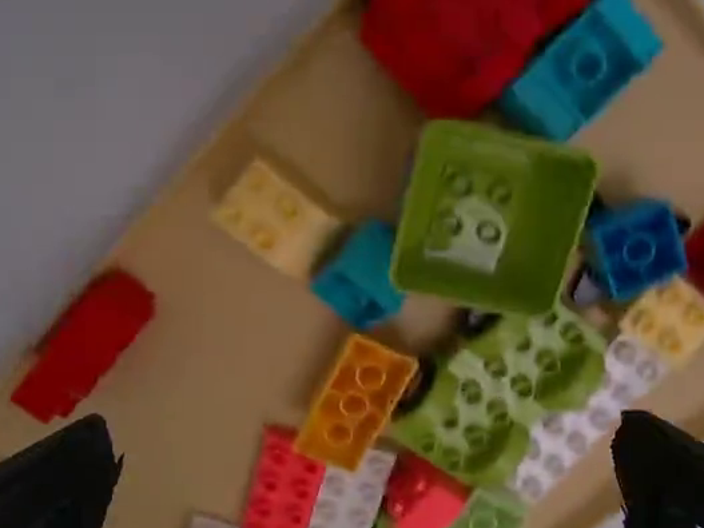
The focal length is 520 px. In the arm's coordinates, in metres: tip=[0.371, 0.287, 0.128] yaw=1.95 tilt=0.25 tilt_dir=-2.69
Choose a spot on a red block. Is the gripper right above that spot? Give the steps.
Red block: at (286, 483)
Where the gripper would land: (371, 277)
Error right in the picture ≈ -0.043 m
Error up in the picture ≈ -0.111 m
Picture right, in the arm's axes = (cos(yaw), sin(yaw)) = (cos(1.95), sin(1.95)) = (-0.370, 0.929)
Picture up, in the arm's axes = (-sin(yaw), cos(yaw)) = (-0.929, -0.370)
Move = error right · picture right + error up · picture up = -0.043 · (-0.370, 0.929) + (-0.111) · (-0.929, -0.370) = (0.119, 0.001) m
Target = tip + move = (0.371, 0.287) + (0.119, 0.001) = (0.490, 0.288) m
Length of the move = √(0.119² + 0.001²) = 0.119 m
Lined up (within 0.02 m)? 0.119 ≥ 0.02, so no
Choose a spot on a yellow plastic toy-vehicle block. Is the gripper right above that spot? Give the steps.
Yellow plastic toy-vehicle block: at (354, 405)
Where the gripper would land: (371, 277)
Error right in the picture ≈ -0.008 m
Error up in the picture ≈ -0.063 m
Picture right, in the arm's axes = (cos(yaw), sin(yaw)) = (cos(1.95), sin(1.95)) = (-0.370, 0.929)
Picture up, in the arm's axes = (-sin(yaw), cos(yaw)) = (-0.929, -0.370)
Move = error right · picture right + error up · picture up = -0.008 · (-0.370, 0.929) + (-0.063) · (-0.929, -0.370) = (0.061, 0.016) m
Target = tip + move = (0.371, 0.287) + (0.061, 0.016) = (0.432, 0.303) m
Length of the move = √(0.061² + 0.016²) = 0.063 m
Lined up (within 0.02 m)? 0.063 ≥ 0.02, so no
